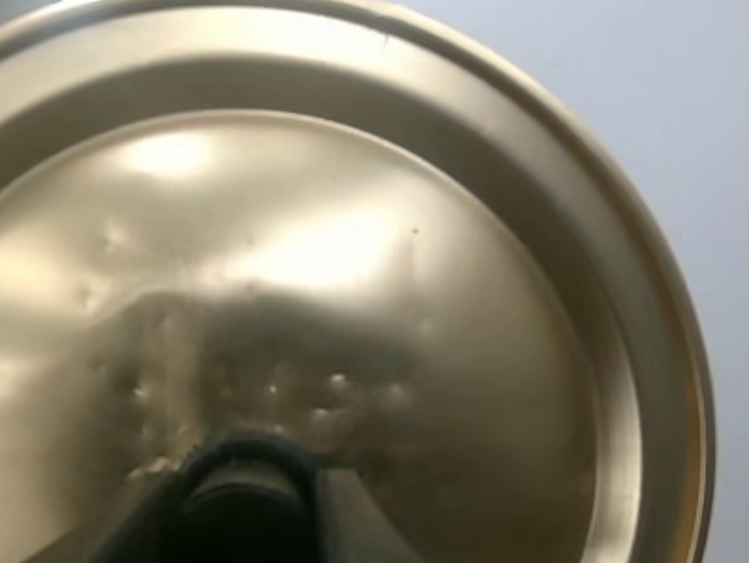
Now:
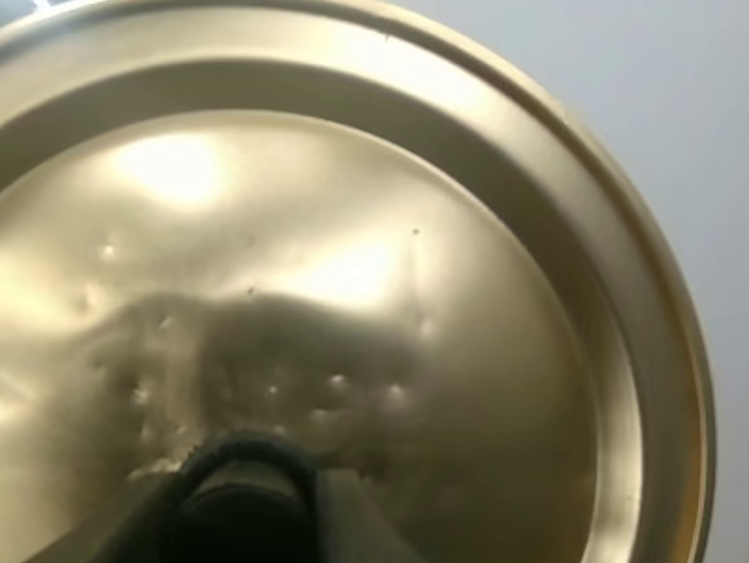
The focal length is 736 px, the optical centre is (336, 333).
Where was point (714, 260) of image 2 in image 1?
out of view
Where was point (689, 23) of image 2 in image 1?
out of view
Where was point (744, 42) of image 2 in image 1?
out of view
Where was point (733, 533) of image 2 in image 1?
out of view
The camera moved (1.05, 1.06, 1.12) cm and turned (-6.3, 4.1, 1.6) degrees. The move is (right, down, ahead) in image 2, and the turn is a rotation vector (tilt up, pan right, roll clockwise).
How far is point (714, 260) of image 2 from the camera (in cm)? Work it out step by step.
Match in image 1: out of view, so can't triangulate
Depth by eye ≈ 46.8 cm
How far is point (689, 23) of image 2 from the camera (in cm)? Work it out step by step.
Match in image 1: out of view, so can't triangulate
Depth by eye ≈ 43.2 cm
